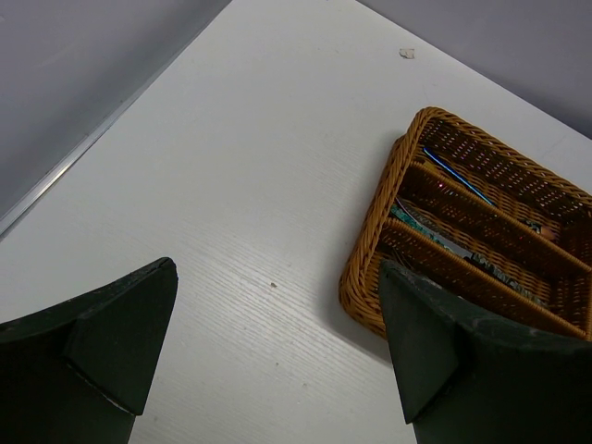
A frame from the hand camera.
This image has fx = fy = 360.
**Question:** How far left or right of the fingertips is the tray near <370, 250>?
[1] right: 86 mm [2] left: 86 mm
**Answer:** 1

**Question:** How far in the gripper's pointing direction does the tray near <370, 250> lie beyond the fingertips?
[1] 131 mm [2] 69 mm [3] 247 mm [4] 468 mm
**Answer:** 1

